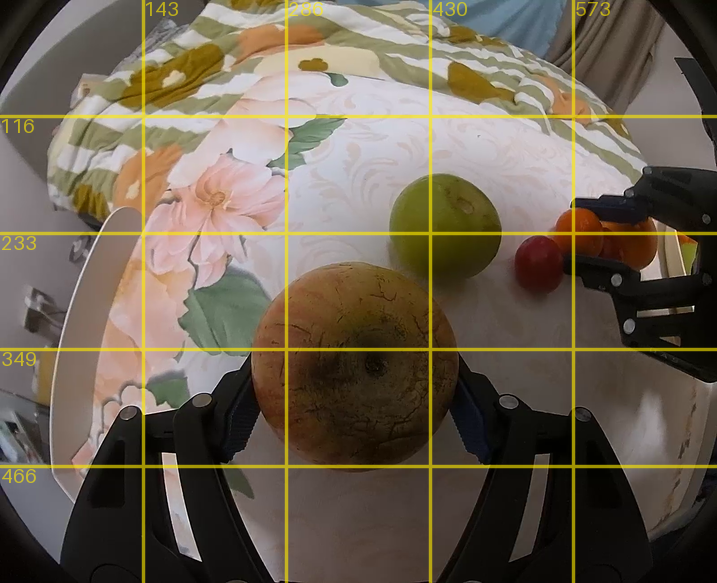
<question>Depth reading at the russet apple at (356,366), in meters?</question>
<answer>0.070</answer>
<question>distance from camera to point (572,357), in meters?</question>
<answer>0.126</answer>
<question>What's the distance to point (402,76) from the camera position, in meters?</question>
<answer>0.489</answer>
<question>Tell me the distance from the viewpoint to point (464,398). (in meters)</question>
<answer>0.080</answer>
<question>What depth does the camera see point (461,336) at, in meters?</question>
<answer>0.132</answer>
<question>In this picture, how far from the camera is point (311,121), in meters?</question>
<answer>0.187</answer>
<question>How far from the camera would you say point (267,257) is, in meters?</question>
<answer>0.147</answer>
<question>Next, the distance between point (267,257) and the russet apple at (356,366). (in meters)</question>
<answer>0.097</answer>
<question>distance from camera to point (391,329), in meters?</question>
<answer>0.076</answer>
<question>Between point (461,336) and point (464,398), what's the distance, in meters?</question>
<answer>0.056</answer>
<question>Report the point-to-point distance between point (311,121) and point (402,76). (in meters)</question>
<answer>0.458</answer>
